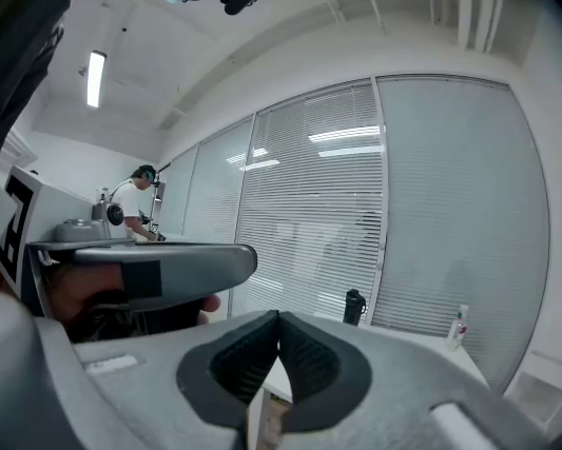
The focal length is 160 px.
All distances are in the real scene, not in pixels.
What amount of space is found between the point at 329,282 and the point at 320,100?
136.3 cm

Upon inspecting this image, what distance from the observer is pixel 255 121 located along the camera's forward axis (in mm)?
1455

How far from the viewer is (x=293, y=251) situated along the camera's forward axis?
1045 mm

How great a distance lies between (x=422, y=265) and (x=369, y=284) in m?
0.290

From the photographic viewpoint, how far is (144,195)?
10.171 feet

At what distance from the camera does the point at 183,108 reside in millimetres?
2550

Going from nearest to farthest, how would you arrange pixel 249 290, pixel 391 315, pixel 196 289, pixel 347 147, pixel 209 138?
1. pixel 196 289
2. pixel 391 315
3. pixel 347 147
4. pixel 249 290
5. pixel 209 138

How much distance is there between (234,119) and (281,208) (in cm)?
133.5

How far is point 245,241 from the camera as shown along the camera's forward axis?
1.297 metres

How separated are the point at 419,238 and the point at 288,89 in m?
1.612

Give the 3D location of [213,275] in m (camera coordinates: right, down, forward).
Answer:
(-0.036, 0.027, 0.078)

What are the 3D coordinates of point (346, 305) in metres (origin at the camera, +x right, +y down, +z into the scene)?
(0.295, 0.354, 0.636)

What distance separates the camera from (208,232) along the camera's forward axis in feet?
5.291

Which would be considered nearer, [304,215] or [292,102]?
[304,215]

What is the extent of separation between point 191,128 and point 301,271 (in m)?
2.999

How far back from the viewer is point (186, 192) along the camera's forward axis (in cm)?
208.0

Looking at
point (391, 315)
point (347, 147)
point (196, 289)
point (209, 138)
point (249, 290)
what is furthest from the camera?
point (209, 138)

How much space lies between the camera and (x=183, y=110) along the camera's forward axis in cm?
260.1

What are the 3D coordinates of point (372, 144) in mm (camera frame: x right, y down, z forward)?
(561, -493, 855)

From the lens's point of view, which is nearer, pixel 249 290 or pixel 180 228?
pixel 249 290

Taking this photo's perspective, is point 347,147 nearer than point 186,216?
Yes

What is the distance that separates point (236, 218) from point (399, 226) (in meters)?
1.196

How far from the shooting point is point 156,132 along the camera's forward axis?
3033 millimetres
